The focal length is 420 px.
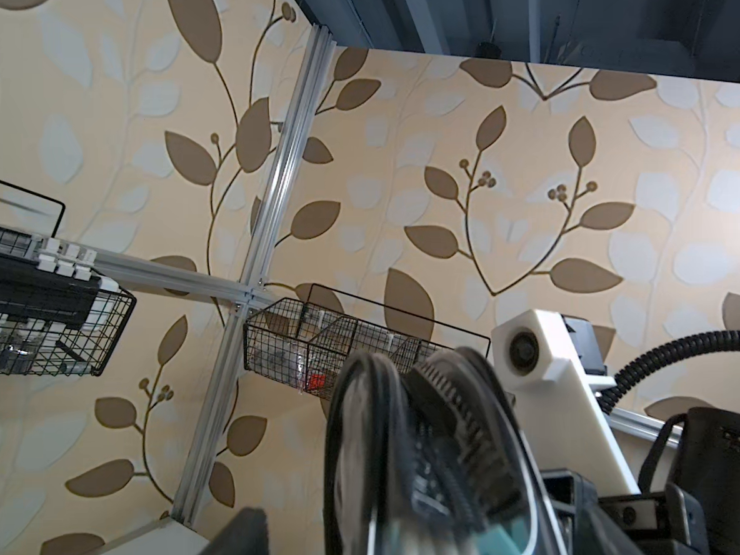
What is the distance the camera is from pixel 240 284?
842 millimetres

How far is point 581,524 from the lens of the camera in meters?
0.085

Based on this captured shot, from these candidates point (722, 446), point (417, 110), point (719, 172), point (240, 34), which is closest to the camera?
point (722, 446)

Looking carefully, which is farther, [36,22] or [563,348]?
[36,22]

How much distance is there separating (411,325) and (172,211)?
0.424m

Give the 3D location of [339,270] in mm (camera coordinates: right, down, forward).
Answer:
(-55, -11, 824)

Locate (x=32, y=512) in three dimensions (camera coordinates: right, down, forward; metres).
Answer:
(-0.448, 0.297, 0.613)

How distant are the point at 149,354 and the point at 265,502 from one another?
1.098 feet

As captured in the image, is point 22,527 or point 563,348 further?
point 22,527

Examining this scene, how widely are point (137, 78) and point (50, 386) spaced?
15.80 inches

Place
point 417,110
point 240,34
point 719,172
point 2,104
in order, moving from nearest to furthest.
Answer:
point 2,104
point 719,172
point 240,34
point 417,110

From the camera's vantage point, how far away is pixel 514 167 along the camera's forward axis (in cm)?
72.0

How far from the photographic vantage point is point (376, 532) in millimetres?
69

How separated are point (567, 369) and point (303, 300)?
0.677m

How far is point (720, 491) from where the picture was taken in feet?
0.603

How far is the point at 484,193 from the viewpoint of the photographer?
733 mm

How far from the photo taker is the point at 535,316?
0.215m

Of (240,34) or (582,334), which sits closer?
(582,334)

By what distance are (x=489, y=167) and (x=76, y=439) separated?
29.65 inches

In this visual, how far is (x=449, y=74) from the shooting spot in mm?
800

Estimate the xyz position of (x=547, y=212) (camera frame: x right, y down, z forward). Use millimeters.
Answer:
(305, -103, 685)

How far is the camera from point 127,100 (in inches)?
24.12

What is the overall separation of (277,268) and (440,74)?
479mm
